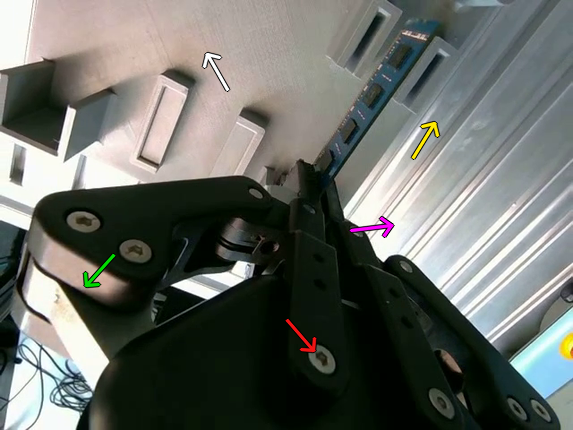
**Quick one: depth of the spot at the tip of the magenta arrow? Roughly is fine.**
25 centimetres

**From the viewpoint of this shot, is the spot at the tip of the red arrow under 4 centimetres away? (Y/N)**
N

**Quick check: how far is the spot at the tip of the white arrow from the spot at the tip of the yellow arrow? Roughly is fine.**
14 centimetres

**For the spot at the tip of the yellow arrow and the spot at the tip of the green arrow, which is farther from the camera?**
The spot at the tip of the yellow arrow

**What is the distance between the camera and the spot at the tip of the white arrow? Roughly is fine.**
19 centimetres

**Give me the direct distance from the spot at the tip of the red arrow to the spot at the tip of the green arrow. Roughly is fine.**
5 centimetres

